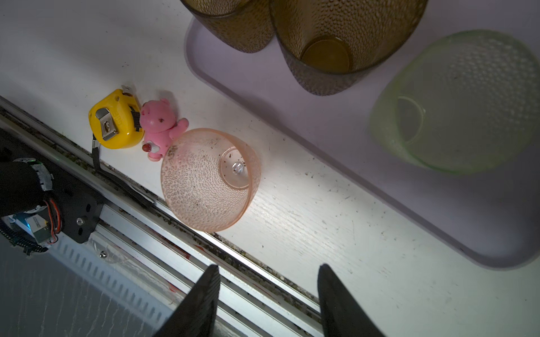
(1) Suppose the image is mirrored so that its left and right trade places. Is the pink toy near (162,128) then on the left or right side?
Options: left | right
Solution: right
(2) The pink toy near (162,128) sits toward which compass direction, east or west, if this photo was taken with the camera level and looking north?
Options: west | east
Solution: west
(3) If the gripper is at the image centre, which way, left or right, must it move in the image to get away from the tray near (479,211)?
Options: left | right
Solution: left
